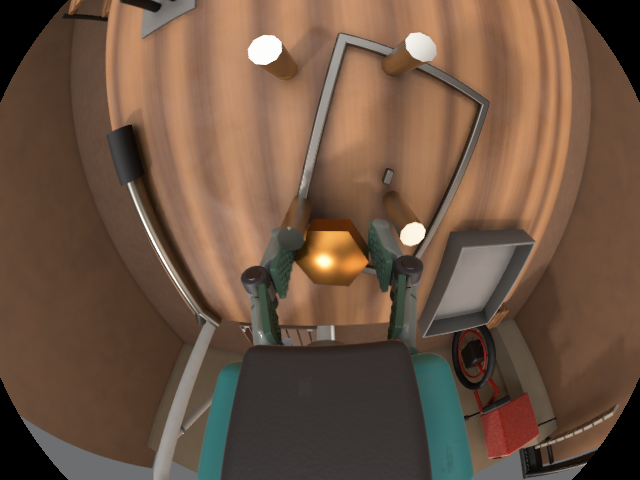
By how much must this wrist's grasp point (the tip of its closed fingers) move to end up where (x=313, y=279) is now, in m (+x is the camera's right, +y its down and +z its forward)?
(-0.012, 0.023, 0.011)

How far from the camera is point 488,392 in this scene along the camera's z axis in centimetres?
122.9

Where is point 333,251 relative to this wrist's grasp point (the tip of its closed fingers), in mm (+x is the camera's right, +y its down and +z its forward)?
(1, 2, -8)

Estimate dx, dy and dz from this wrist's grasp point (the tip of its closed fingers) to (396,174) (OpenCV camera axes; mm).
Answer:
(49, -54, 6)

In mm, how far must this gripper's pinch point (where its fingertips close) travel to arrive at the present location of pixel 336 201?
41

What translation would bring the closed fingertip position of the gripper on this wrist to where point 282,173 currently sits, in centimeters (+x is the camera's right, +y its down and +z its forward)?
(-3.5, -5.4, 1.0)

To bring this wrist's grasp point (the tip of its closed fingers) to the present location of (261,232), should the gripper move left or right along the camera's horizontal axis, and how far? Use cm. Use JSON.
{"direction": "left", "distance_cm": 5.7}

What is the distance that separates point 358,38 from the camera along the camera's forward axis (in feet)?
0.281

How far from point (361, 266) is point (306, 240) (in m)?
0.040

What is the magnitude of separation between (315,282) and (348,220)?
50 mm

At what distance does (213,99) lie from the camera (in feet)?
0.374

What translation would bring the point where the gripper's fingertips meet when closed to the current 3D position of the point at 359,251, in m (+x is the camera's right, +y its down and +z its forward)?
(0.018, 0.002, -0.006)

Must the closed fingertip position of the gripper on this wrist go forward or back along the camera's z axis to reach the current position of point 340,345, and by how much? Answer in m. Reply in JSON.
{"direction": "back", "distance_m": 0.102}

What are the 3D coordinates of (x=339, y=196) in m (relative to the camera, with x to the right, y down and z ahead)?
(0.015, -0.033, 0.155)

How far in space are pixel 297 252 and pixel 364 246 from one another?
0.150 feet

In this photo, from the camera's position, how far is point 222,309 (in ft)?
0.803

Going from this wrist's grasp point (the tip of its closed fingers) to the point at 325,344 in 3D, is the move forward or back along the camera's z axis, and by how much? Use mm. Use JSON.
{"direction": "back", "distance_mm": 99}

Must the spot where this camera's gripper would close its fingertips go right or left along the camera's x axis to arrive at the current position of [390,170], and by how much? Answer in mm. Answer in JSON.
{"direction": "right", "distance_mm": 42}

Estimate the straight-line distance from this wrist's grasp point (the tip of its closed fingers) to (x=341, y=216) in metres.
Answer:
0.038

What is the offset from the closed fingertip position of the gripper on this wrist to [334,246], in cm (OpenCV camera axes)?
(0.2, -0.1, -0.9)
